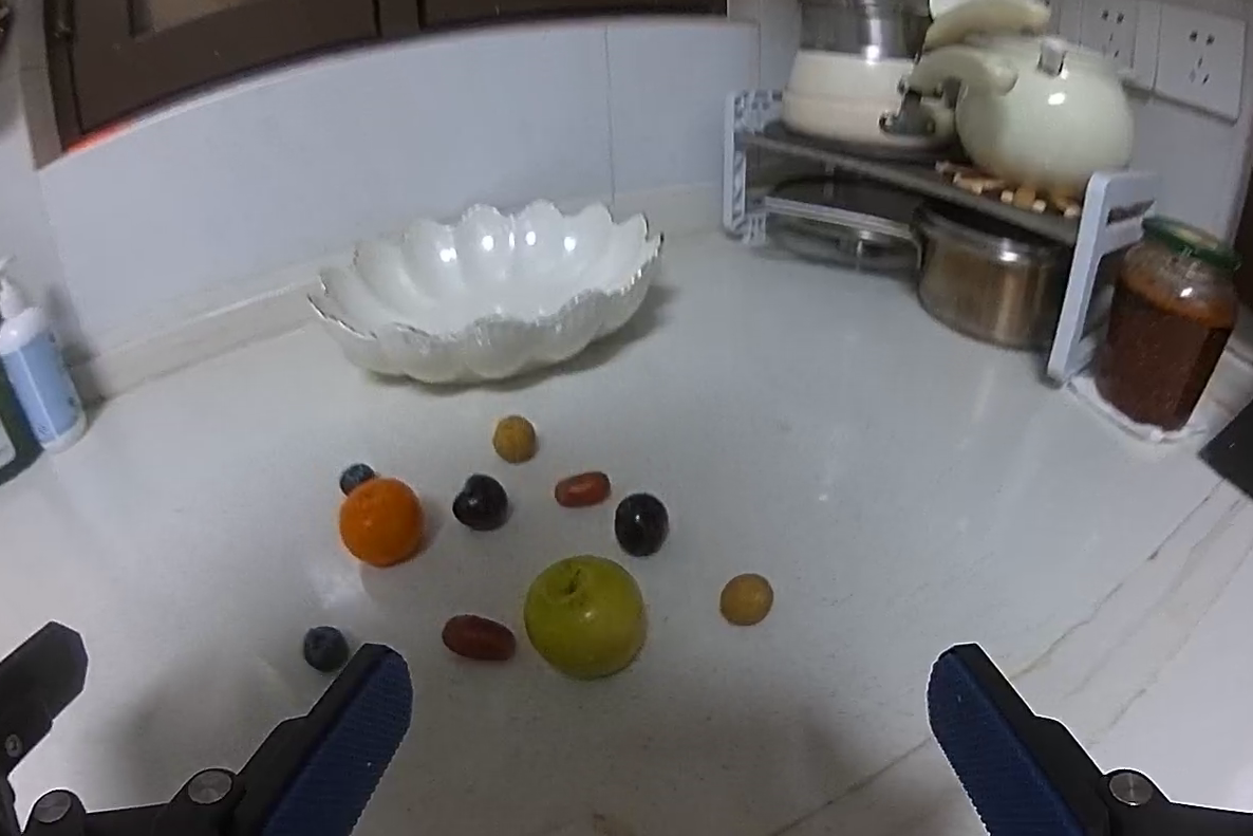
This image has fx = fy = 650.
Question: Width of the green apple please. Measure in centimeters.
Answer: Probably around 4.6 cm.

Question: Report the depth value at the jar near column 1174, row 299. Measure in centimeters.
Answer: Roughly 33.6 cm from the viewpoint.

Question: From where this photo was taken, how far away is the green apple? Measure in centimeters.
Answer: It's 23.3 cm away.

